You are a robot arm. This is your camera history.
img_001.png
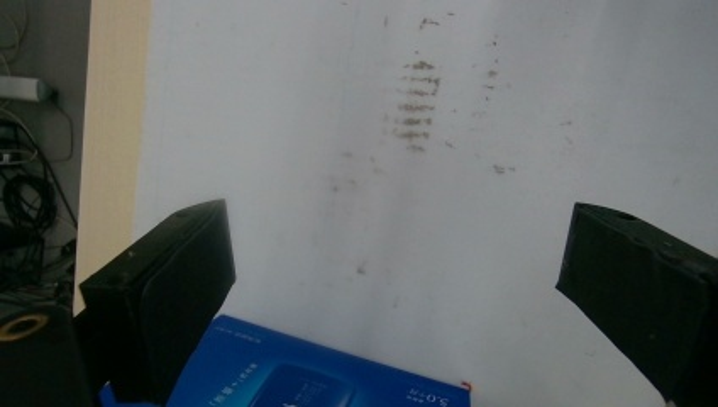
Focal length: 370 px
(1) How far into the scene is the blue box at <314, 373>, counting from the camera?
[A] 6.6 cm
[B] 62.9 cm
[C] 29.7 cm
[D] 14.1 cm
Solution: C
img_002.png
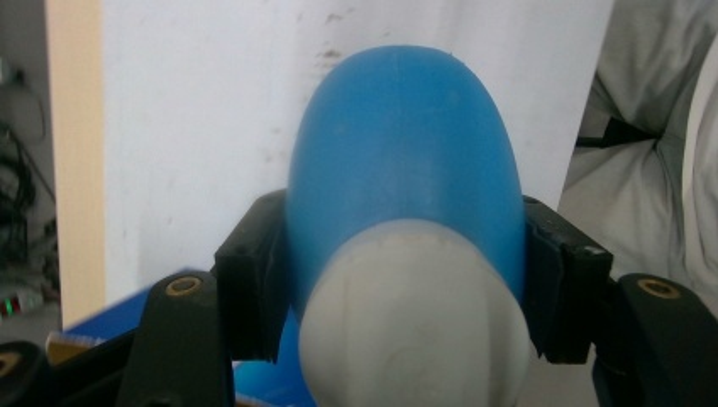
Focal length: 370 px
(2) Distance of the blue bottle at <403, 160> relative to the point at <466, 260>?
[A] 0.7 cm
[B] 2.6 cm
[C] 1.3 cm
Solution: B
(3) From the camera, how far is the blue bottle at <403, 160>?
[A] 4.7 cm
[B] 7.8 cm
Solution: B
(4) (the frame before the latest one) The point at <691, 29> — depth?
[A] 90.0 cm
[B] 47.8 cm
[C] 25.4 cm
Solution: C
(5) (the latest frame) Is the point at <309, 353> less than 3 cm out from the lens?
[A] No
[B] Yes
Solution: A
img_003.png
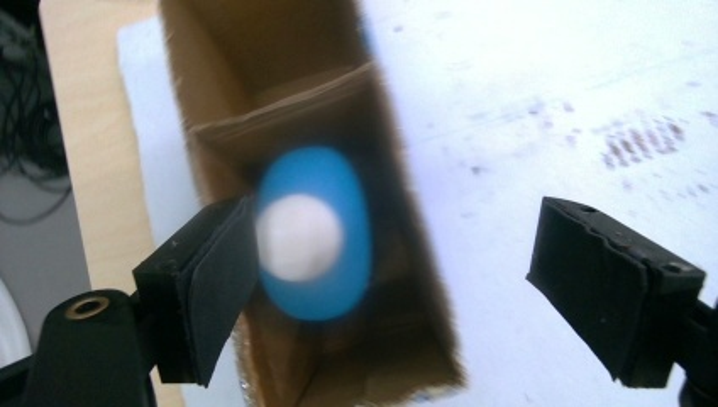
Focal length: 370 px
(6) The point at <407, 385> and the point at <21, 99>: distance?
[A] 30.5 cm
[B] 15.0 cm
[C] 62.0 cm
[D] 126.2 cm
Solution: D
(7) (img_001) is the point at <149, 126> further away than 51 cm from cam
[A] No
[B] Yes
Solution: A
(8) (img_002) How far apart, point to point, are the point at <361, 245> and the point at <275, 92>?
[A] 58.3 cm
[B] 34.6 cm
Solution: B
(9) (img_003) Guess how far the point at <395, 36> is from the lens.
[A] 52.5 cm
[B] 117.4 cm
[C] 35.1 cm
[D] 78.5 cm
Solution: C
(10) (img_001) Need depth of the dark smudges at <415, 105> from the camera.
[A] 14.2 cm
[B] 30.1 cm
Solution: B
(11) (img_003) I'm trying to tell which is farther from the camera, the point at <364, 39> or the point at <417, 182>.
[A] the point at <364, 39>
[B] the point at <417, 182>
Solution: B
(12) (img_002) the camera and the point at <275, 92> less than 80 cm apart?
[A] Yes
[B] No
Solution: A
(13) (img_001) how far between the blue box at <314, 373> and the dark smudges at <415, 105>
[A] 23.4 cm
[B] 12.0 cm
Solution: A
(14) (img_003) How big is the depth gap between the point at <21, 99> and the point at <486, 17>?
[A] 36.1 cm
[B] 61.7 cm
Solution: B
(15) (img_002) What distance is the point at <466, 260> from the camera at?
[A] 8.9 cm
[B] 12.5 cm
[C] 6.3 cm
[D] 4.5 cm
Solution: C
